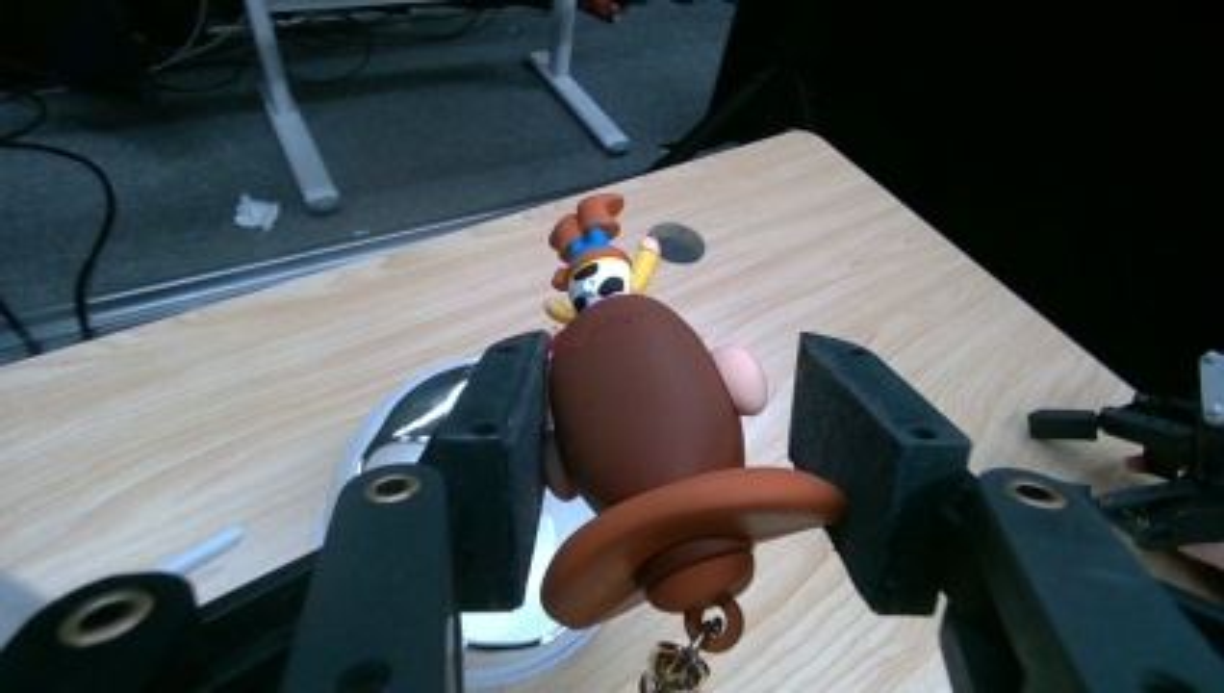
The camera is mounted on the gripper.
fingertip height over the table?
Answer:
25.6 cm
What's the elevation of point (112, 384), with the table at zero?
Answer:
0.0 cm
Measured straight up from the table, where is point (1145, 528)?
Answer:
5.6 cm
